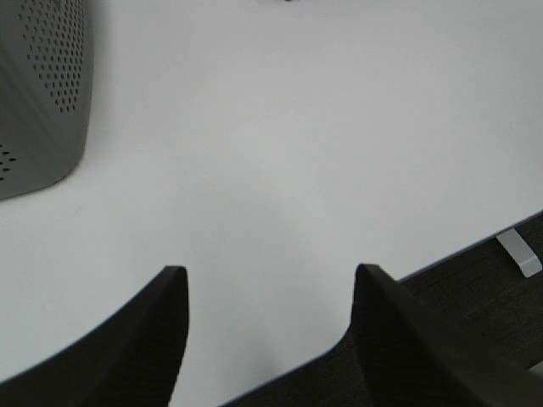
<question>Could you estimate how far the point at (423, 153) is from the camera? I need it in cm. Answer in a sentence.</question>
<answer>I'd say 41.5 cm.</answer>
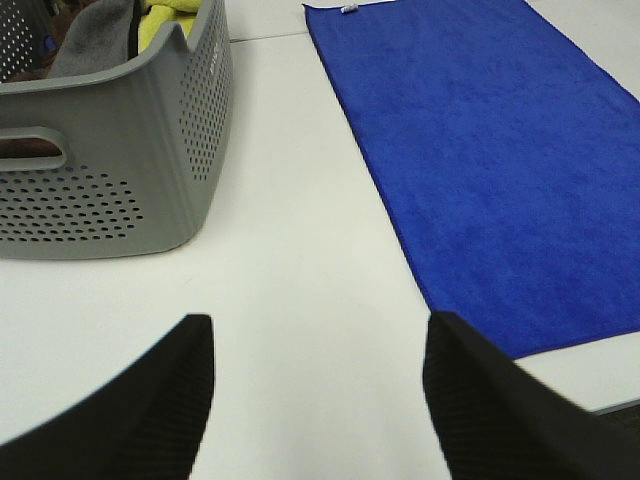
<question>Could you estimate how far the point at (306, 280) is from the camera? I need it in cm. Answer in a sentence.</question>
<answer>I'd say 42.5 cm.</answer>
